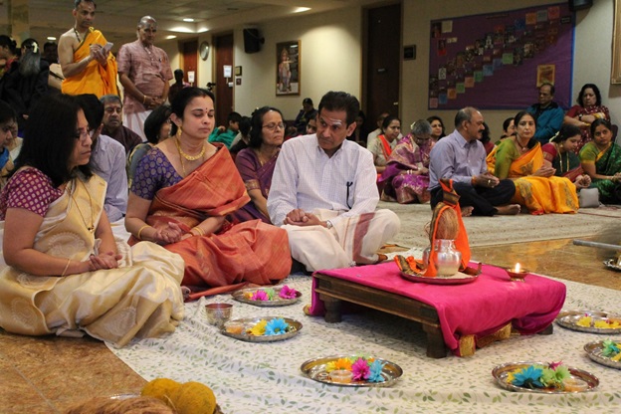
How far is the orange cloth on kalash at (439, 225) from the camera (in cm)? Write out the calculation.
Endpoints: (452, 181), (400, 269)
Real size ≈ 37.3 cm
Size in the image = √((452 - 400)² + (269 - 181)²) = 102 px
Focal length ≈ 770 px
Distance = focal length · real size / size in the image = 770 · 37.3 / 102 = 281.6 cm
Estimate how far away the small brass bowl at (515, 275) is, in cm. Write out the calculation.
Endpoints: (506, 272), (528, 274)
Real size ≈ 8.2 cm
Size in the image = √((528 - 506)² + (274 - 272)²) = 22 px
Distance = focal length · real size / size in the image = 770 · 8.2 / 22 = 287.0 cm
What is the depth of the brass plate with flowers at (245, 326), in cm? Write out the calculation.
Endpoints: (220, 332), (302, 326)
Real size ≈ 30.1 cm
Size in the image = √((302 - 220)² + (332 - 326)²) = 82 px
Distance = focal length · real size / size in the image = 770 · 30.1 / 82 = 282.6 cm
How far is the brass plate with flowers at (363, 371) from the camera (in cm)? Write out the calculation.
Endpoints: (300, 371), (402, 371)
Real size ≈ 31.2 cm
Size in the image = 402 - 300 = 102 px
Distance = focal length · real size / size in the image = 770 · 31.2 / 102 = 235.5 cm
